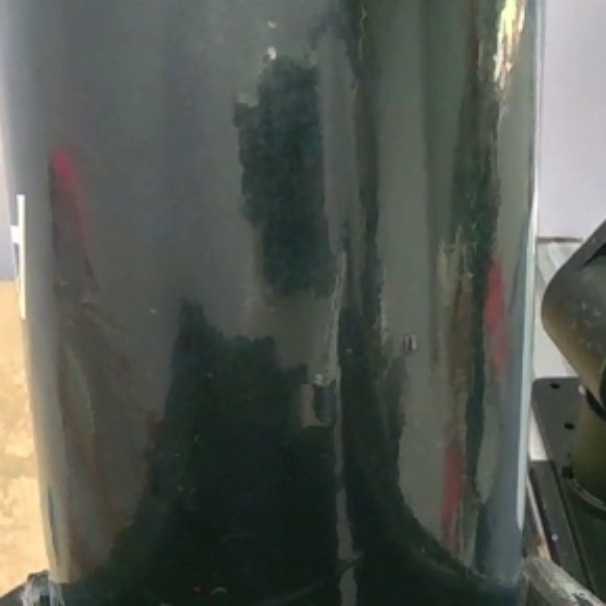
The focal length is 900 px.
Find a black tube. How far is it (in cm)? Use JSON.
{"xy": [268, 74], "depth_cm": 8.2}
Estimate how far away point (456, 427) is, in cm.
9.8
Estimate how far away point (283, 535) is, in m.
0.094
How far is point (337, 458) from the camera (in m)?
0.093
